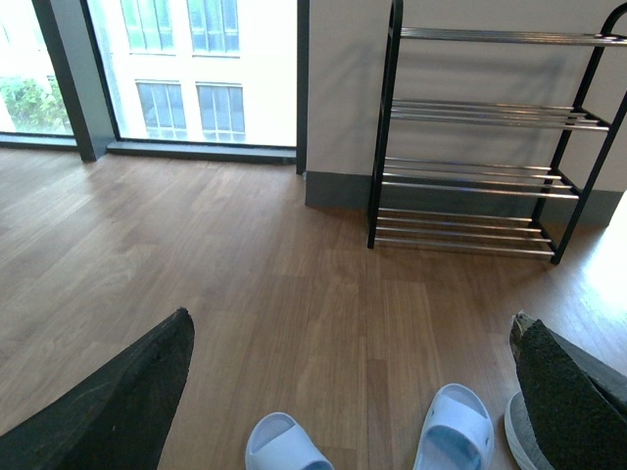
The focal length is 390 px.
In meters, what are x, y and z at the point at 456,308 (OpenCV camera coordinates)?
(0.311, 0.150, 0.850)

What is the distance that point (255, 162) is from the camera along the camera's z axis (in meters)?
1.583

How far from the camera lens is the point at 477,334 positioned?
31.17 inches

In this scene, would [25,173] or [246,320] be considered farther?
[25,173]

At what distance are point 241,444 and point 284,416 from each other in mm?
81

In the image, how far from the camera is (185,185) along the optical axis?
4.559 ft

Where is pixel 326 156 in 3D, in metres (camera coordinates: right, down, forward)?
(0.042, -0.260, 1.215)

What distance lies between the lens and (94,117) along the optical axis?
1.605 m

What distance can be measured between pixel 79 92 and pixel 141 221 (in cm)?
73.8

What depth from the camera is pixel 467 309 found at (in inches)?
33.48

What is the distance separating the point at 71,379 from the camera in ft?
2.257

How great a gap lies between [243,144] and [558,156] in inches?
47.22

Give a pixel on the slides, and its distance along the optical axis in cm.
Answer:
(285, 449), 53.7 cm

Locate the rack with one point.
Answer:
[480, 176]

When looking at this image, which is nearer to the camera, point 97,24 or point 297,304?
point 297,304

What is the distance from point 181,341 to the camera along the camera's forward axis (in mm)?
92

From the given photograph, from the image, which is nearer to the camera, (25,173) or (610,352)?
(610,352)

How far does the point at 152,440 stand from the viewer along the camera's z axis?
8.0cm

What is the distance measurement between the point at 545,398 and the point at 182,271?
94.9 cm
